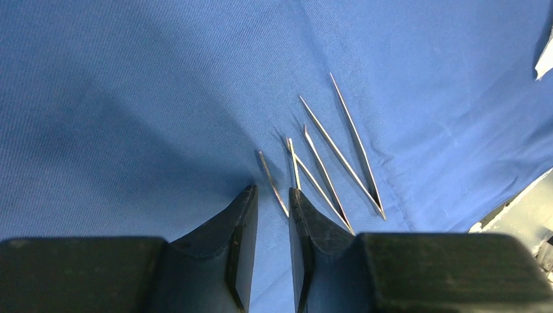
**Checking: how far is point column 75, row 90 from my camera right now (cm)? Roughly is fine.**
9 centimeters

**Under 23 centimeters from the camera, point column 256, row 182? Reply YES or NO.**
YES

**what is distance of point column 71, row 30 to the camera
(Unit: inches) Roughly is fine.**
3 inches

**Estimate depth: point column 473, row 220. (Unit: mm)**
314 millimeters

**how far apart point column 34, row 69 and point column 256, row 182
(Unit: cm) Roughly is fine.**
10 centimeters

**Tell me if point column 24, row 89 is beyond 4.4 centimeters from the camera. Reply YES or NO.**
YES

